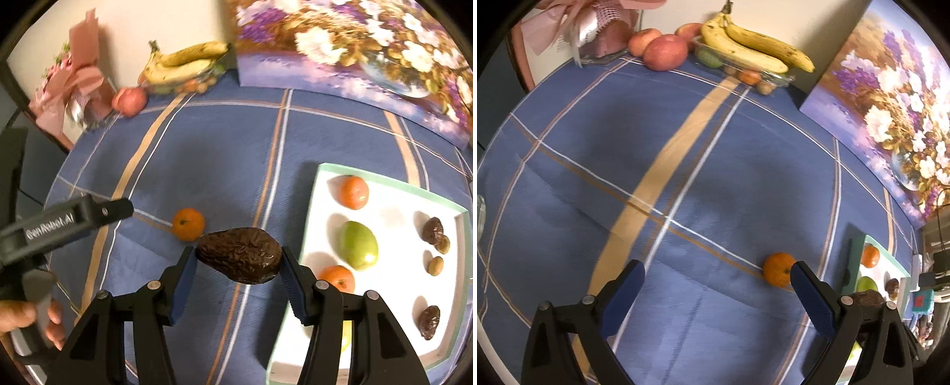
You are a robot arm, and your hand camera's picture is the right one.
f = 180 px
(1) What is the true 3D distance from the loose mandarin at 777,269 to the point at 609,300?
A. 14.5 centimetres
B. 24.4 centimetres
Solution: A
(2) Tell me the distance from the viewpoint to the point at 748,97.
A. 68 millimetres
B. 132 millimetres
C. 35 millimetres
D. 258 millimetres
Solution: D
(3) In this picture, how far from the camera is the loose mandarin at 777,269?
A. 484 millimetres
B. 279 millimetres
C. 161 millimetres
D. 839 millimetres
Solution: C
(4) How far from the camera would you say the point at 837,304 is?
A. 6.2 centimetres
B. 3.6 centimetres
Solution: A
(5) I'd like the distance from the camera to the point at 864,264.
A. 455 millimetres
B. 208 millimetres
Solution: B
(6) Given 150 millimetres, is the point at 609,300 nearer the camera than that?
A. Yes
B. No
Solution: A
